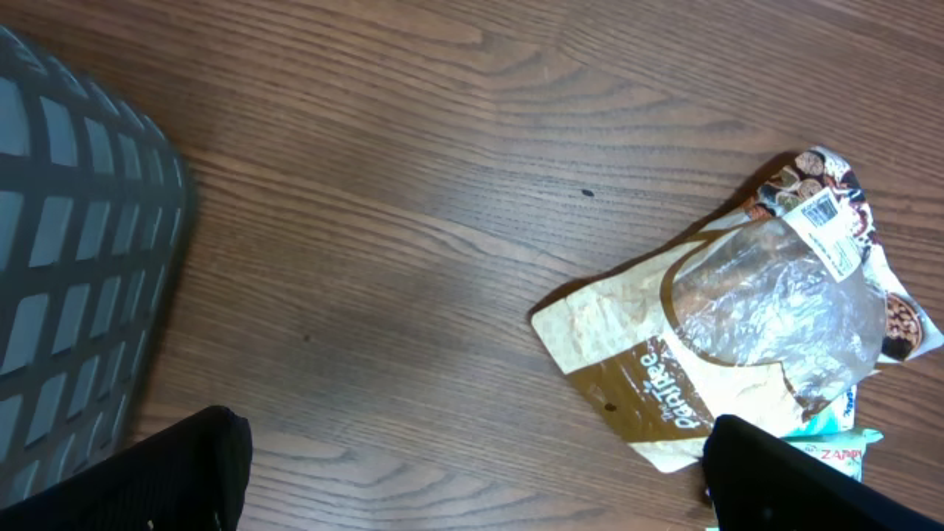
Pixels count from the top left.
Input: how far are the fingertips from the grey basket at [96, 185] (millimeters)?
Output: Roughly 181mm
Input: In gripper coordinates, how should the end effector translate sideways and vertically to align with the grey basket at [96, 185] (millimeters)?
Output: Left: 145mm; up: 20mm
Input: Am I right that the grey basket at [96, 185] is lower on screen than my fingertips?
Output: No
